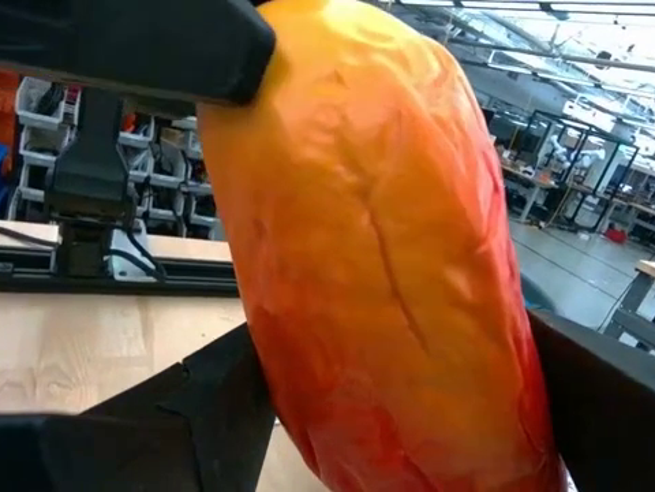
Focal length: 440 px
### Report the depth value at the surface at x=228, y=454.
0.07 metres

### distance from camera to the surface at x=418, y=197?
0.07 metres

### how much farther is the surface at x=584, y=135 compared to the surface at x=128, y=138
3.64 metres

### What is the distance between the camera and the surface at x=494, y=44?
5.43 metres

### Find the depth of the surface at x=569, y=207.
5.94 metres

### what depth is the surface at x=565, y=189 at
5.90 metres

